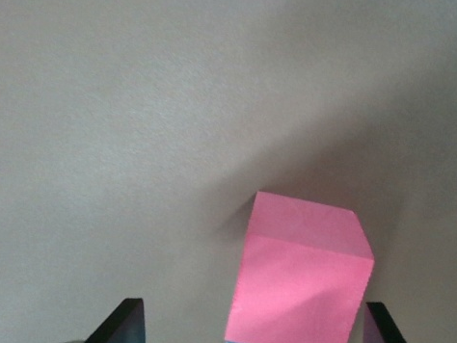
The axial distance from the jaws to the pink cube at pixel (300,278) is 1 cm.
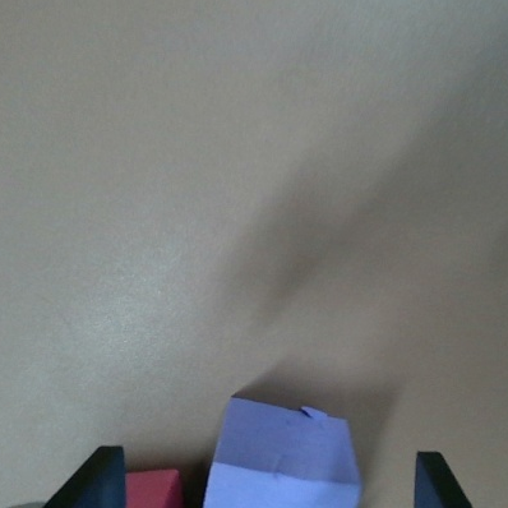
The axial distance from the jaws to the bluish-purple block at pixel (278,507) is 4 cm.
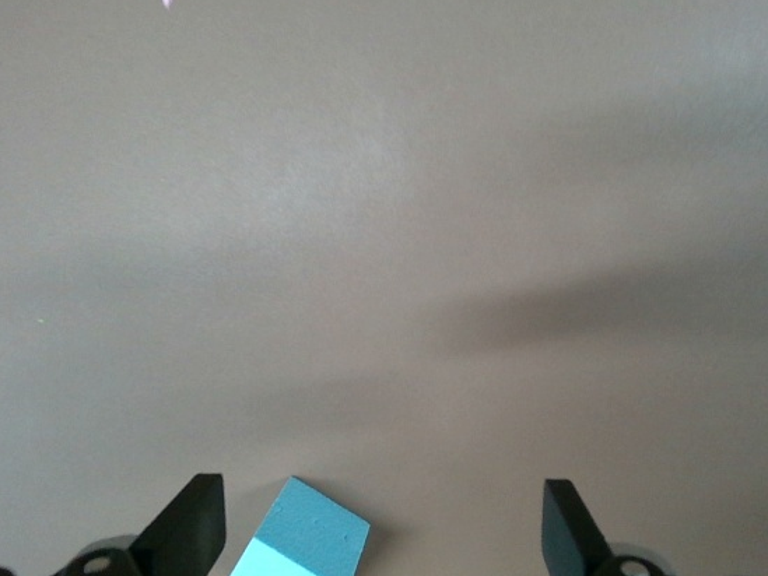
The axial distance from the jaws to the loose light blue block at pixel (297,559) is 12 cm.
